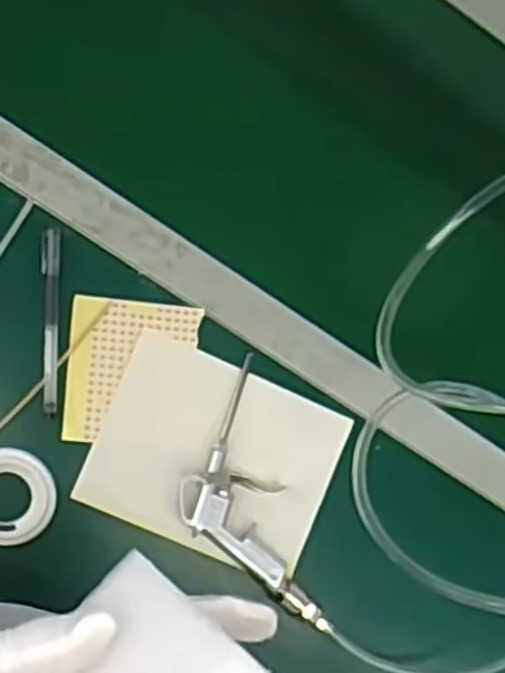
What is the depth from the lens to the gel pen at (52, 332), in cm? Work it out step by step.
Edge pixels: (51, 226), (48, 415)
Actual size across the line of sight ≈ 14.6 cm
Size in pixels = sqrt((51 - 48)^2 + (415 - 226)^2) = 189 px
Focal length ≈ 840 px
Distance from the camera = focal length * actual size / size in pixels = 840 * 14.6 / 189 = 64.9 cm
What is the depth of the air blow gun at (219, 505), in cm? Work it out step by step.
Edge pixels: (247, 355), (330, 635)
Actual size across the line of sight ≈ 23.1 cm
Size in pixels = sqrt((330 - 247)^2 + (635 - 355)^2) = 292 px
Distance from the camera = focal length * actual size / size in pixels = 840 * 23.1 / 292 = 66.5 cm
